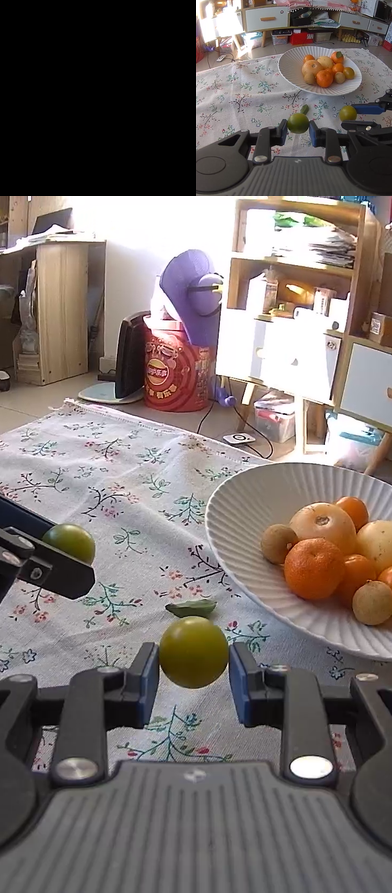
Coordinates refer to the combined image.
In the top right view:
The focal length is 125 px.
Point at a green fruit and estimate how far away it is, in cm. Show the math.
Pixel: (298, 122)
Endpoints: (298, 112), (298, 133)
Size in pixels = 133 - 112 = 21 px
Real size ≈ 2.6 cm
Distance from the camera = focal length * real size / size in pixels = 125 * 2.6 / 21 = 15.5 cm
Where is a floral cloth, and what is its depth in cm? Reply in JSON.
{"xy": [218, 96], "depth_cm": 25.4}
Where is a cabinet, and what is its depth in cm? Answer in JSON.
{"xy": [267, 18], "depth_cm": 87.5}
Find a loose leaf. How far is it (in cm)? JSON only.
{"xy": [304, 109], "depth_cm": 25.4}
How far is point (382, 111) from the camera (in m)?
0.15
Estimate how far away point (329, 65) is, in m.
0.30
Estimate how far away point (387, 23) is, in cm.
121.3
